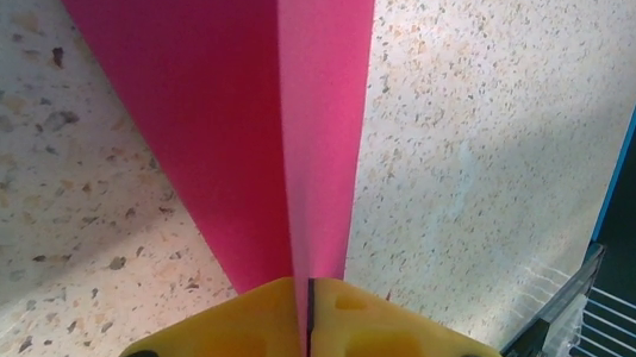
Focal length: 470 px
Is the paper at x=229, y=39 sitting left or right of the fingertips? Left
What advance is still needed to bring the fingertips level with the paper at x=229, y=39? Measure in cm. 2.9 centimeters
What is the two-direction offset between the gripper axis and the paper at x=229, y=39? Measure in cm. 1.7 centimeters to the left and 4.5 centimeters up
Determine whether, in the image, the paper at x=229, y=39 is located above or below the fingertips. Above
